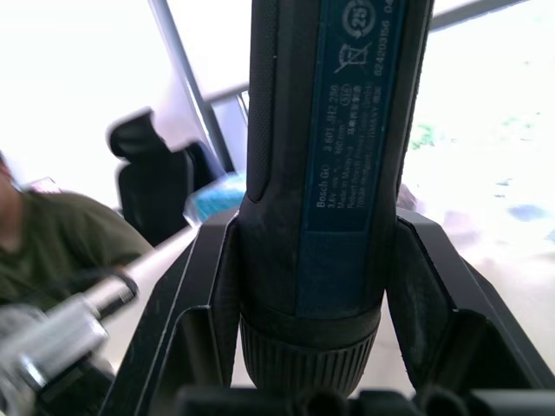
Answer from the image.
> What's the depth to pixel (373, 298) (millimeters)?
I'd estimate 78 mm.
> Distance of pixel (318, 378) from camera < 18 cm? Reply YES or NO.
YES
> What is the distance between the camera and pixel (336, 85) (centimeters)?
The camera is 6.0 cm from pixel (336, 85).
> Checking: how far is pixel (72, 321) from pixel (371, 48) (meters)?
Just about 0.218 m.
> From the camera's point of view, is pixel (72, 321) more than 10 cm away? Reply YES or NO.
YES
